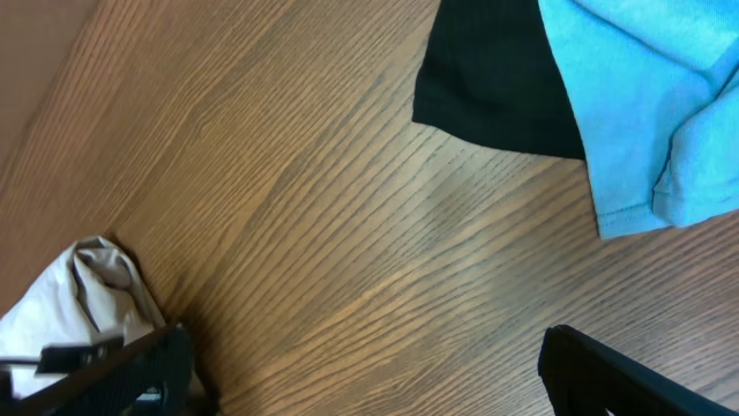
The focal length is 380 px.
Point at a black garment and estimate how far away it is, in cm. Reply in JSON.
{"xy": [497, 81], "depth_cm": 24.2}
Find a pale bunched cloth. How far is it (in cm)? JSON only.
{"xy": [87, 294], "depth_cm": 36.6}
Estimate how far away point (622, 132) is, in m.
0.220
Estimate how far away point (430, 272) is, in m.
0.279
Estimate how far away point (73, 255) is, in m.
0.376
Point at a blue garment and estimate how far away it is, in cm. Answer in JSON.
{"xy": [647, 105], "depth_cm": 21.2}
